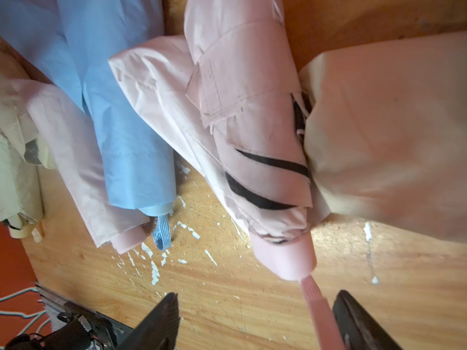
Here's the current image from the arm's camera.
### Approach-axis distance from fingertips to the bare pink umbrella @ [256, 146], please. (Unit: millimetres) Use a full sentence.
The approach depth from the fingertips to the bare pink umbrella @ [256, 146] is about 37 mm.

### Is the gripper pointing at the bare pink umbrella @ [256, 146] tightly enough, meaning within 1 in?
no

